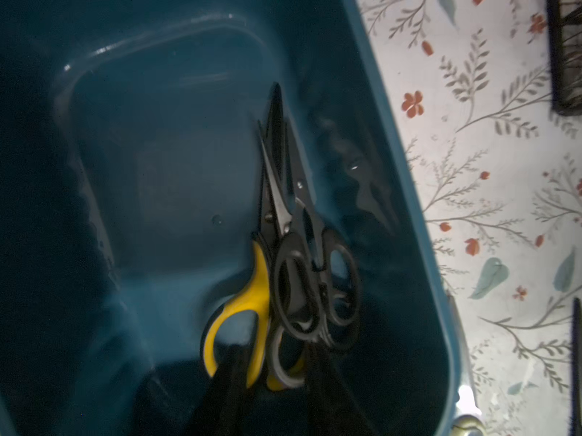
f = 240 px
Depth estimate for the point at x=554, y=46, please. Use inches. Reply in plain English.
Its depth is about 7.3 inches.
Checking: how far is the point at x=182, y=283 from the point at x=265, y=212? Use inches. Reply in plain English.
Looks like 2.5 inches.
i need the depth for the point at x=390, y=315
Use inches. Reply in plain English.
The point at x=390, y=315 sits about 5.4 inches away.
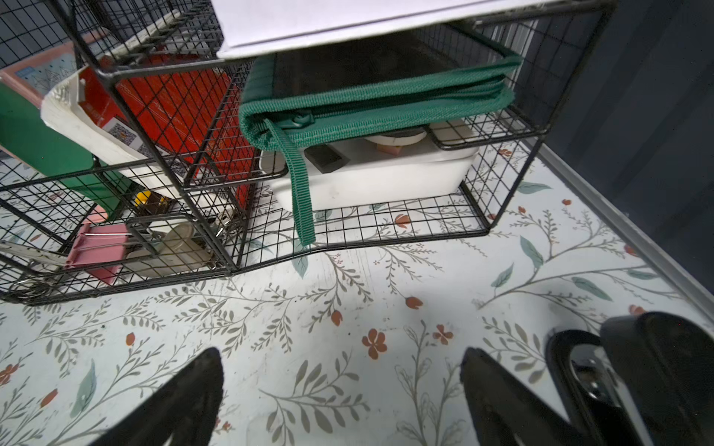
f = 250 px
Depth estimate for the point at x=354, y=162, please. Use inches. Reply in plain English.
Its depth is about 7.9 inches.
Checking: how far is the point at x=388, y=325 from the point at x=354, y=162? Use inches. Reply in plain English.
Looks like 4.7 inches.
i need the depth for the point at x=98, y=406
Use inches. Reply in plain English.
The point at x=98, y=406 sits about 6.3 inches away.
